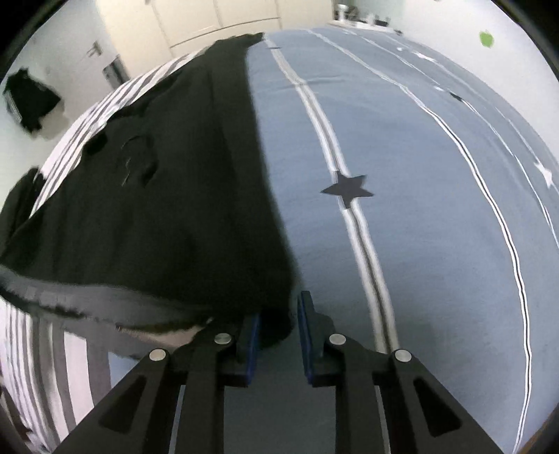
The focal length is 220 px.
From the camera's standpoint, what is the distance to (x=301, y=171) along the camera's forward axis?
0.208 m

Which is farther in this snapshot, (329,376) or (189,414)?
(329,376)

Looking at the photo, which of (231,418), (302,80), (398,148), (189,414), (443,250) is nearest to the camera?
(189,414)

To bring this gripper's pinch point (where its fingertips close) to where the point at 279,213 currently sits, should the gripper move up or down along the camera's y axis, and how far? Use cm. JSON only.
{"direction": "up", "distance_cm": 6.2}

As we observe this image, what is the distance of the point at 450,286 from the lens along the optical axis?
0.464ft

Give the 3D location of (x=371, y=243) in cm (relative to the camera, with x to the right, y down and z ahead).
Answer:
(7.5, 0.1, 16.9)

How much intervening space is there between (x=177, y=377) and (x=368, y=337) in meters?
0.128

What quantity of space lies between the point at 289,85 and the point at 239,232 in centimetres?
29.2

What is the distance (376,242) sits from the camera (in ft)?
0.553

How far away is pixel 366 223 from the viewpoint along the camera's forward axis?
0.177 m

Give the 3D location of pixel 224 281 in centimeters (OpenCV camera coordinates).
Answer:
(-4.0, 2.7, 14.9)

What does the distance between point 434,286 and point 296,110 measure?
0.267 metres

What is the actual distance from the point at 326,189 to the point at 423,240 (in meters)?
0.103

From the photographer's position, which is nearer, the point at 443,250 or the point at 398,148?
the point at 443,250

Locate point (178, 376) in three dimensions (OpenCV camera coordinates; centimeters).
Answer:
(-3.9, 5.0, 6.4)

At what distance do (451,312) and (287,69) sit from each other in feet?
1.575

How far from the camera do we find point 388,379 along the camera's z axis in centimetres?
6.4

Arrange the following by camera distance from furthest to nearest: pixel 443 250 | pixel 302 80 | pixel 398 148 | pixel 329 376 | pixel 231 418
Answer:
pixel 302 80, pixel 398 148, pixel 443 250, pixel 231 418, pixel 329 376

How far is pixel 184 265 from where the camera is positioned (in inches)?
6.13

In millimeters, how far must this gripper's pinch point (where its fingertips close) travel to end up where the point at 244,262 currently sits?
47

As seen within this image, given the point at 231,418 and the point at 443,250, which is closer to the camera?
the point at 231,418

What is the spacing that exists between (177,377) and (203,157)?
215 millimetres

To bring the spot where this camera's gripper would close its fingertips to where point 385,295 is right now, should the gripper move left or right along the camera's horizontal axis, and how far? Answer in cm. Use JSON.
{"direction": "right", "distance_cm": 7.9}

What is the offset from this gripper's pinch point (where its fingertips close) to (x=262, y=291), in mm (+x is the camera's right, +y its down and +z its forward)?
(-14, -3, 19)

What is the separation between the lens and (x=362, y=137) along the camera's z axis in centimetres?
22.3

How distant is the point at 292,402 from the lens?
0.122 m

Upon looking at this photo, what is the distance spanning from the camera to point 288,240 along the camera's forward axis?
17.7 centimetres
